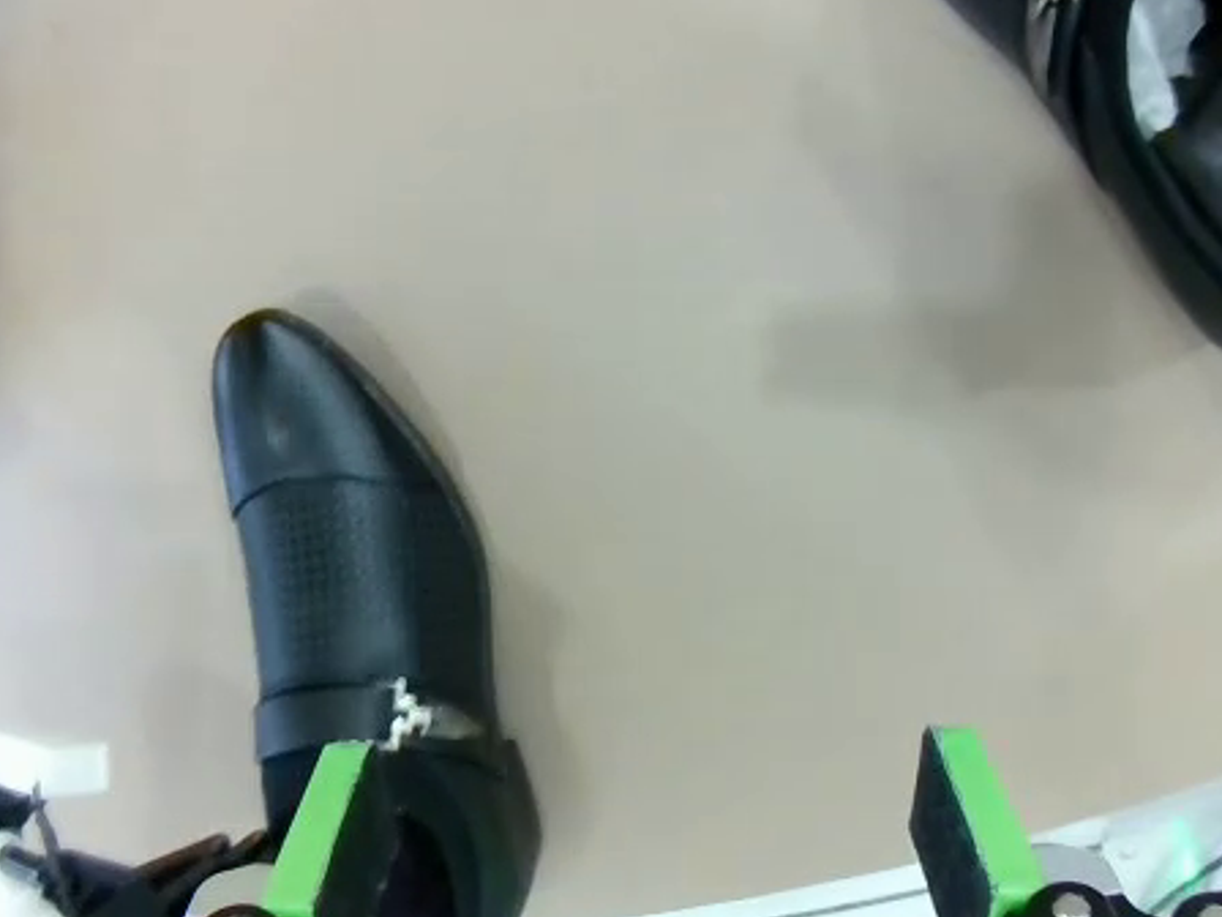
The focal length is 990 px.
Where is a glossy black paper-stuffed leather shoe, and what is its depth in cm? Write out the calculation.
Location: (355, 530)
Endpoints: (260, 665), (489, 618)
Apparent span = √((489 - 260)² + (665 - 618)²) = 234 px
True span ≈ 9.1 cm
Depth = focal length · true span / apparent span = 990 · 9.1 / 234 = 38.5 cm
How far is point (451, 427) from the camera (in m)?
0.384
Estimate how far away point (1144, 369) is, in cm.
30.5
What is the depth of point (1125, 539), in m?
0.324
